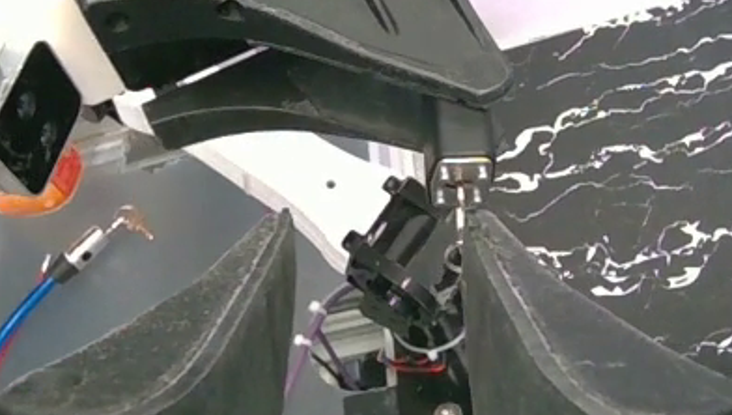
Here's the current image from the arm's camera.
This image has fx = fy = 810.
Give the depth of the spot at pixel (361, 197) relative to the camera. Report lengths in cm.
52.1
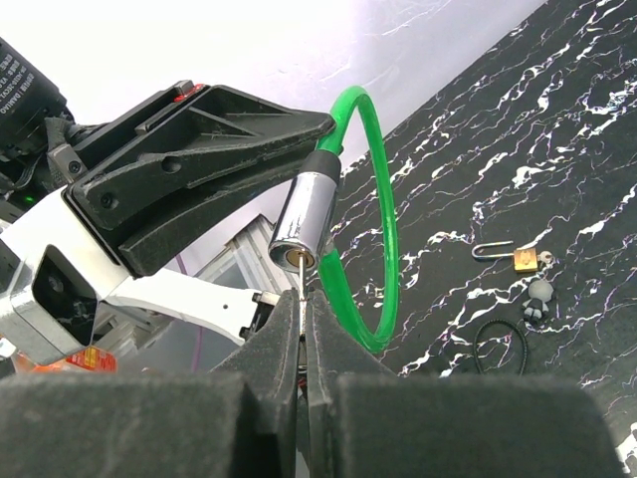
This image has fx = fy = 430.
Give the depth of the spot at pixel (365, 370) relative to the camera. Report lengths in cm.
8.1
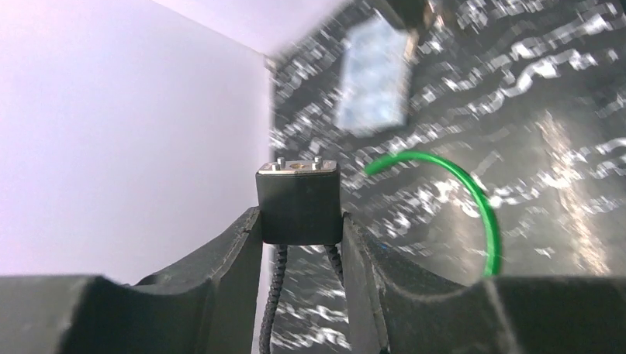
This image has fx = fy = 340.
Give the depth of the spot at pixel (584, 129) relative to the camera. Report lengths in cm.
37.8
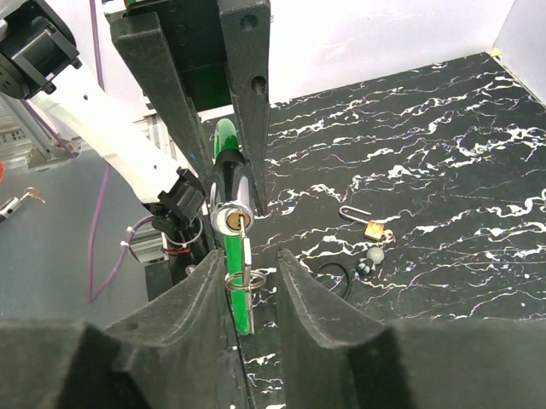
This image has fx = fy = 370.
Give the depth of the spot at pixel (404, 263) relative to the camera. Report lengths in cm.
59.5
